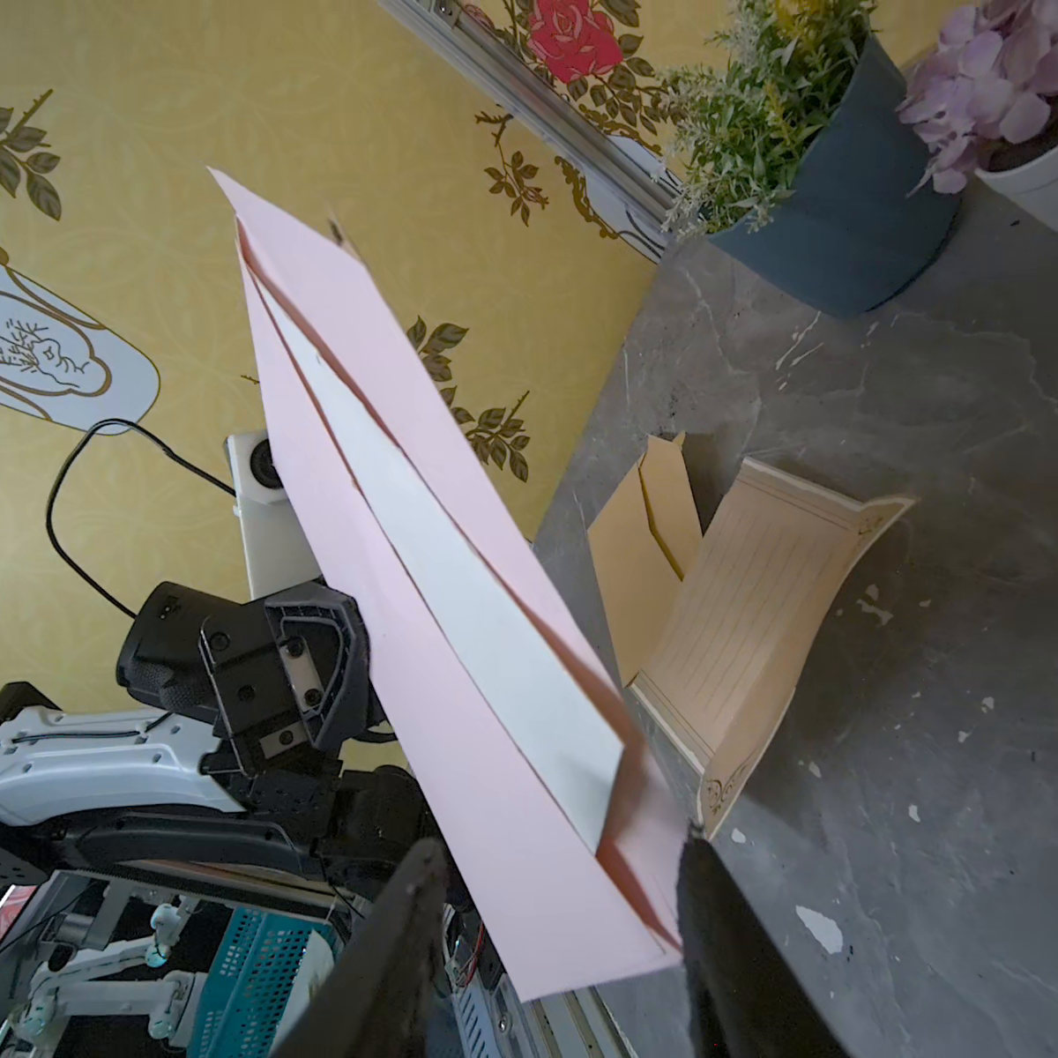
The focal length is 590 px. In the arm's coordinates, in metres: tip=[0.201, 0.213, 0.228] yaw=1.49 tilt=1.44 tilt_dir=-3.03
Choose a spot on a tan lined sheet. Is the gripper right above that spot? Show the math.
Tan lined sheet: at (756, 606)
Where the gripper would land: right of the image
Error right in the image ~ -0.073 m
Error up in the image ~ 0.234 m
Image right, in the arm's axes = (cos(yaw), sin(yaw)) = (cos(1.49), sin(1.49)) = (0.081, 0.997)
Image up, in the arm's axes = (-sin(yaw), cos(yaw)) = (-0.997, 0.081)
Move = error right * image right + error up * image up = -0.073 * (0.081, 0.997) + 0.234 * (-0.997, 0.081) = (-0.239, -0.054) m
Goal = tip + move = (0.201, 0.213) + (-0.239, -0.054) = (-0.038, 0.159) m
Length of the move = sqrt((-0.239)**2 + (-0.054)**2) = 0.245 m
Lined up (within 0.02 m)? 0.245 >= 0.02, so no
